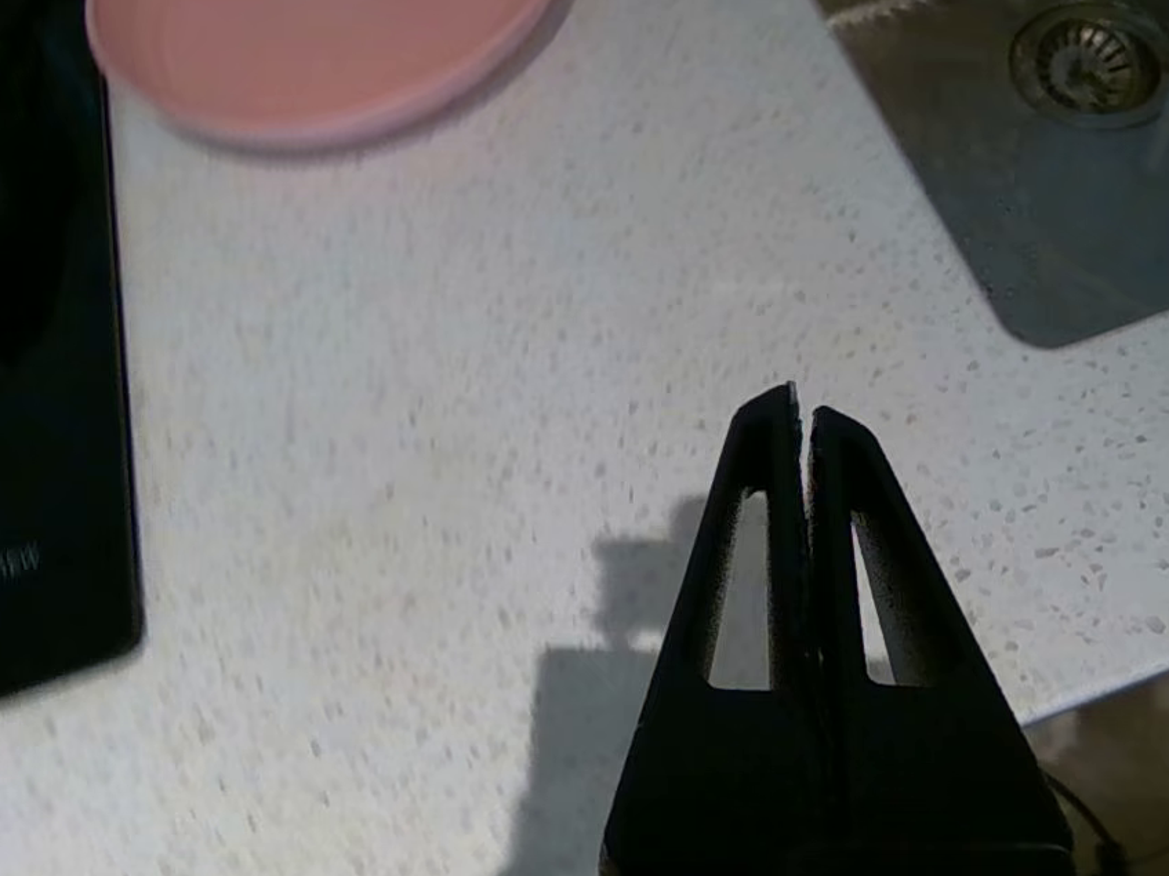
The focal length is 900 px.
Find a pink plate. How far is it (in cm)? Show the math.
Position in the image: (291, 50)
Endpoints: (93, 49), (514, 49)
Span in the image = 514 - 93 = 421 px
True span ≈ 15.8 cm
Distance = focal length * true span / span in the image = 900 * 15.8 / 421 = 33.8 cm
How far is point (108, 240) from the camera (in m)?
0.335
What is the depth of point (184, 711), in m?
0.268
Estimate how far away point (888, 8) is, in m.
0.642
